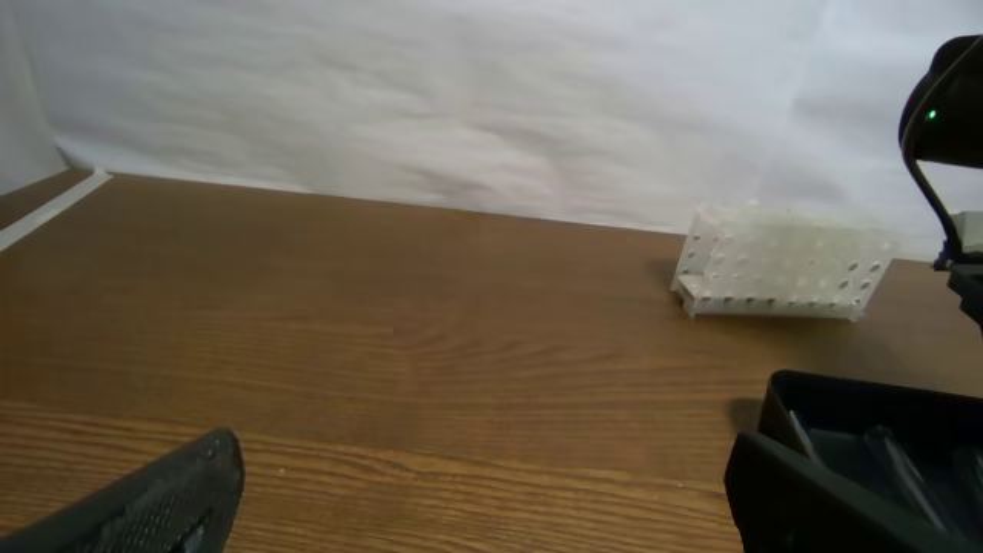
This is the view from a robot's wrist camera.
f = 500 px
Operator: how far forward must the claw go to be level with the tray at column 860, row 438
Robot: 19.4 cm
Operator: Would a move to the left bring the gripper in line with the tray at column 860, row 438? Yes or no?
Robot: no
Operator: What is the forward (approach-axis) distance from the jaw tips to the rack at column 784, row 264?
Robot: 33.9 cm
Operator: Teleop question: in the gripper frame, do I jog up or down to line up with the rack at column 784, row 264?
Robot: down
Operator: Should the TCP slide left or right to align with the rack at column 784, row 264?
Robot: right
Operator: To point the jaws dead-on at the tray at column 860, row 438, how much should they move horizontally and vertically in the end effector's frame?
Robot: right 25.9 cm; down 17.8 cm
